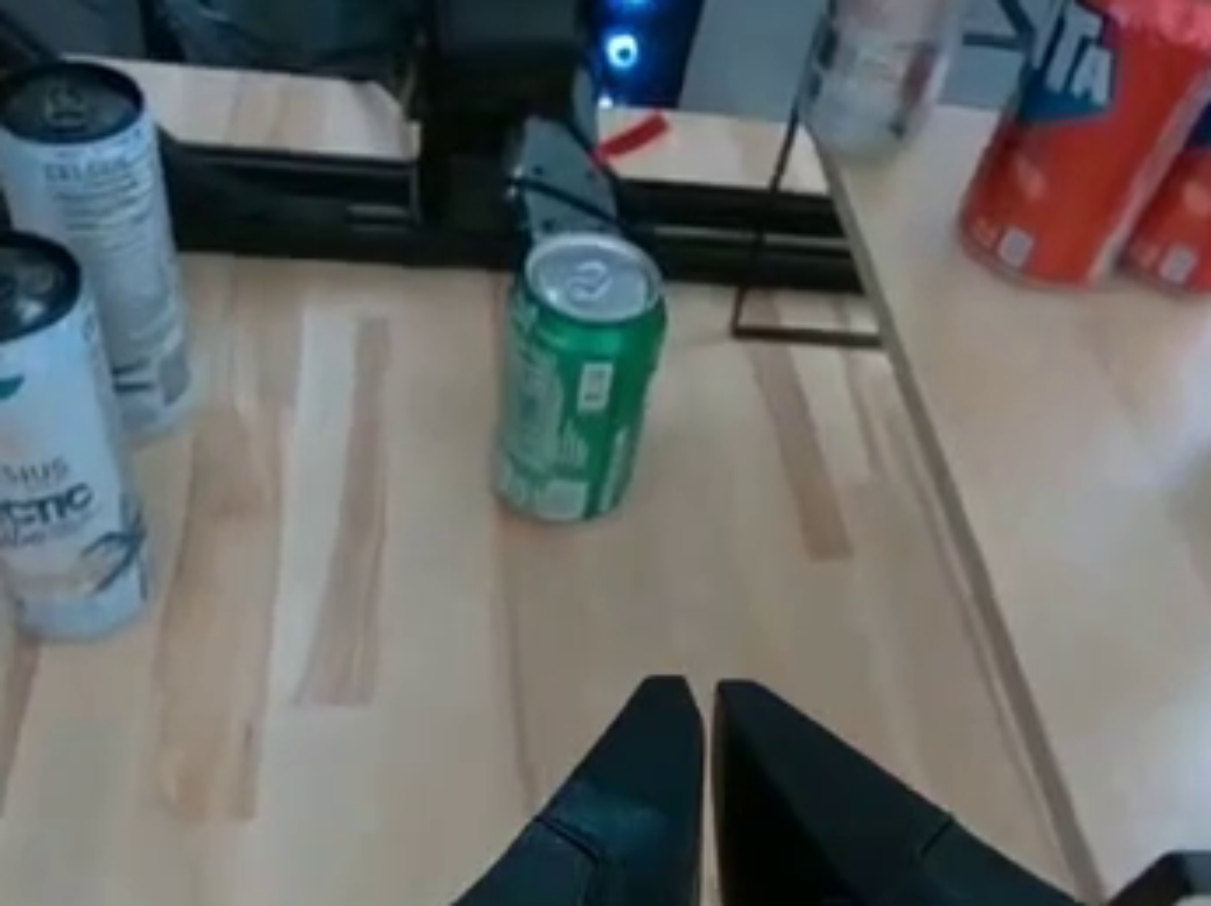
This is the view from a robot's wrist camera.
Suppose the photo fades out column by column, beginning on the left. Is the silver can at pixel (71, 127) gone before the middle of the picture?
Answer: yes
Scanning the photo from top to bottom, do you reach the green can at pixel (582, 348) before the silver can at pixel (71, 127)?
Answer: no
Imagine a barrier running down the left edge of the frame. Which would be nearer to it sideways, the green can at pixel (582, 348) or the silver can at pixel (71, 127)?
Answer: the silver can
